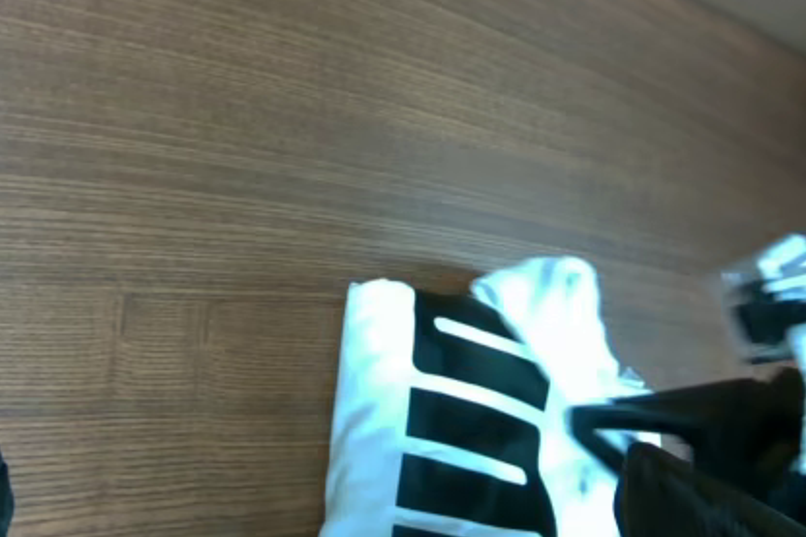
How far vertically does the cloth at x=431, y=495 sit from the gripper's forward line, in the gripper's own frame in millimeters? Number only. Use signs: + is down. Answer: 149
I need to center on the cloth at x=431, y=495. Shift left or right? Answer: right
Please estimate how far the cloth at x=431, y=495 lies ahead of the gripper tips along its pointing axis. (in millimeters) Number only. Answer: 133
